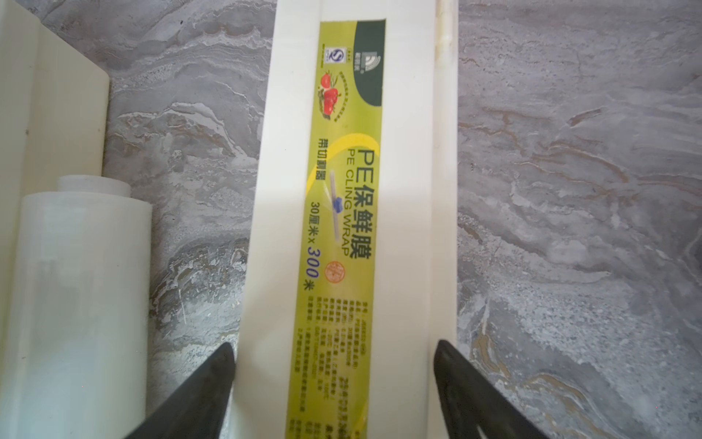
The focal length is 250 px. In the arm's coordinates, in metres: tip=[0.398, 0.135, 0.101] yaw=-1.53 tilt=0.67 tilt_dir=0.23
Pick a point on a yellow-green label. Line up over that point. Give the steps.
Yellow-green label: pixel (330, 368)
Where the gripper would land: (338, 356)
Gap right in the picture ≈ -0.002 m
Gap up in the picture ≈ -0.002 m
Picture right, in the arm's axes = (cos(yaw), sin(yaw)) = (cos(-1.53), sin(-1.53)) = (0.041, -0.999)
Picture up, in the arm's axes = (-sin(yaw), cos(yaw)) = (0.999, 0.041)
Move = gap right · picture right + gap up · picture up = -0.002 · (0.041, -0.999) + (-0.002) · (0.999, 0.041) = (-0.002, 0.002) m
Target = tip + move = (0.398, 0.135) + (-0.002, 0.002) = (0.396, 0.137) m
Distance to move = √((-0.002)² + 0.002²) = 0.003 m
Lined up to begin with (within 0.02 m)? 0.003 < 0.02, so yes
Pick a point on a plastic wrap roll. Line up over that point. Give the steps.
Plastic wrap roll: pixel (74, 371)
Where the gripper would land: (338, 356)
Gap right in the picture ≈ -0.157 m
Gap up in the picture ≈ -0.025 m
Picture right, in the arm's axes = (cos(yaw), sin(yaw)) = (cos(-1.53), sin(-1.53)) = (0.041, -0.999)
Picture up, in the arm's axes = (-sin(yaw), cos(yaw)) = (0.999, 0.041)
Move = gap right · picture right + gap up · picture up = -0.157 · (0.041, -0.999) + (-0.025) · (0.999, 0.041) = (-0.031, 0.156) m
Target = tip + move = (0.398, 0.135) + (-0.031, 0.156) = (0.367, 0.291) m
Distance to move = √((-0.031)² + 0.156²) = 0.159 m
Lined up to begin with (within 0.02 m)? 0.159 ≥ 0.02, so no
